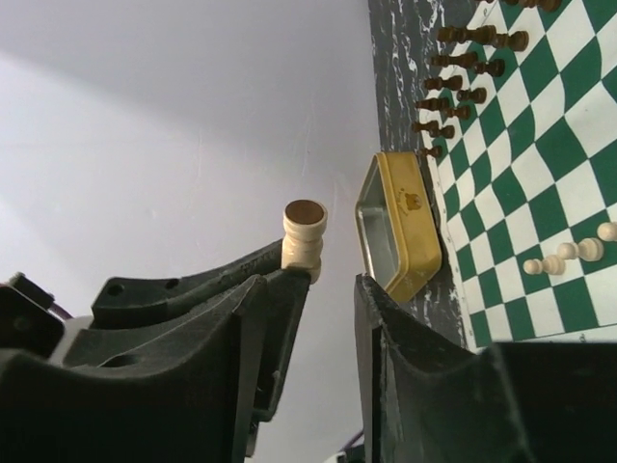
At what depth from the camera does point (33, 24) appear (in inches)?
29.24

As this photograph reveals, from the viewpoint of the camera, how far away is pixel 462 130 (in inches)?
17.71

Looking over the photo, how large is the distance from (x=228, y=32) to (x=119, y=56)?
0.651ft

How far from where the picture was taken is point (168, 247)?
750 mm

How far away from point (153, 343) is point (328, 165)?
0.718 meters

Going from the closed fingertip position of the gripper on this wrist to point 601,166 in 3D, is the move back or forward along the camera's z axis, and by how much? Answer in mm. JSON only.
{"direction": "forward", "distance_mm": 118}

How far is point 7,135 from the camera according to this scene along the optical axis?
72.9cm

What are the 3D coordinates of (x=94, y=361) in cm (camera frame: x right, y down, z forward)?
(-9.4, 5.7, 18.7)

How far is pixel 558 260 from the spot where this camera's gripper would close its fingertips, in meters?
0.247

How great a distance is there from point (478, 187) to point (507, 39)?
0.472ft

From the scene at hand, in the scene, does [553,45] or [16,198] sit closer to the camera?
[553,45]

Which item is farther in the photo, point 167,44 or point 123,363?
point 167,44

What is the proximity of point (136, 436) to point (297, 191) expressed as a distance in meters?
0.729

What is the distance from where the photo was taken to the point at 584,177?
0.924 ft

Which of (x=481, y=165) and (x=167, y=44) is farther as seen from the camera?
(x=167, y=44)

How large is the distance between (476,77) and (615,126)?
0.604ft

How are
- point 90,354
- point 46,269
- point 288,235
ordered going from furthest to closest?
point 46,269 → point 90,354 → point 288,235

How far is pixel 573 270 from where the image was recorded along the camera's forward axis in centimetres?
29.9

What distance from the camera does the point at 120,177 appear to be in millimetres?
747

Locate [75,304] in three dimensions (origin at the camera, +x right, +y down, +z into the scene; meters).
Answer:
(-0.396, 0.124, 0.729)

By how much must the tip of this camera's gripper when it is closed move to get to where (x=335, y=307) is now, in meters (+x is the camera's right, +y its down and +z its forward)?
(0.050, 0.122, 0.628)

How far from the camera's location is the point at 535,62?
325 millimetres

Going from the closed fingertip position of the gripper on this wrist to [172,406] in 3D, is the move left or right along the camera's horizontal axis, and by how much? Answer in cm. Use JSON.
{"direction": "left", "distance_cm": 2.0}

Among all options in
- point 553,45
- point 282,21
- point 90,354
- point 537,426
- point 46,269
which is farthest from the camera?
point 282,21

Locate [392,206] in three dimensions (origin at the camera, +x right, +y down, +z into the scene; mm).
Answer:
(112, -32, 549)

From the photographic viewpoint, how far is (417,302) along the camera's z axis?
24.47 inches

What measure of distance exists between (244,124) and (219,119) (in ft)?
0.150
